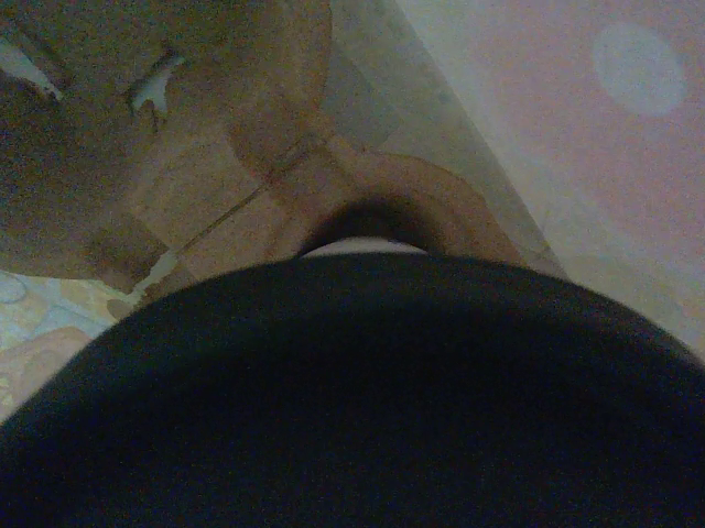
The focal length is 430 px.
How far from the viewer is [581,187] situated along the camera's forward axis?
0.158m

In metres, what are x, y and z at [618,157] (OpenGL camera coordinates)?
(0.096, 0.039, -0.155)

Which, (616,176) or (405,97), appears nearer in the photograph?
(405,97)

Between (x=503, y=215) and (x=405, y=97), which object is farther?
(x=503, y=215)

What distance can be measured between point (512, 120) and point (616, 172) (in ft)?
0.155

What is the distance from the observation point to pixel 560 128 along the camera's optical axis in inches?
5.83

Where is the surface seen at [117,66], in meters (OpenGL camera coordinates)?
(-0.069, 0.058, -0.123)

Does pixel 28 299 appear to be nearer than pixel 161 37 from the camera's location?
No

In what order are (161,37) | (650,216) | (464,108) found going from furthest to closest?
(650,216)
(464,108)
(161,37)

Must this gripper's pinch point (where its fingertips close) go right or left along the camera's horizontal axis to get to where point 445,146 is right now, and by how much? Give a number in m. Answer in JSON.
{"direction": "right", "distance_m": 0.029}

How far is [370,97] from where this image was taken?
0.136 m

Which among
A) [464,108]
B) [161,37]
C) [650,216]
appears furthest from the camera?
[650,216]

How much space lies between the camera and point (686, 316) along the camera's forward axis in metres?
0.188

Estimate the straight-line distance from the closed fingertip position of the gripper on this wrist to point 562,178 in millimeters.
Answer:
118

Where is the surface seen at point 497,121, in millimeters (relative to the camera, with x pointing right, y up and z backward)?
(48, 49, -144)

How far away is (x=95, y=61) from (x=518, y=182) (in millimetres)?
140

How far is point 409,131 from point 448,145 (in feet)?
0.049

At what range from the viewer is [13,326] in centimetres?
14.9

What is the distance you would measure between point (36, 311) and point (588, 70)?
20.6 centimetres

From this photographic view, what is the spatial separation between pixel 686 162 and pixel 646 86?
36mm

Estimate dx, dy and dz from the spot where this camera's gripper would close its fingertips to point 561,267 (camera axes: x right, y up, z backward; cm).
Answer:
(8.0, 3.5, -7.7)

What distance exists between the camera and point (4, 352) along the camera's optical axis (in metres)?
0.152

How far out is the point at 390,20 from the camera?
0.422 ft

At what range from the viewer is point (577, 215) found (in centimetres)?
16.2

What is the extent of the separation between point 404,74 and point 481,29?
2.8cm

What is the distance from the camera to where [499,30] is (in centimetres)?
13.4
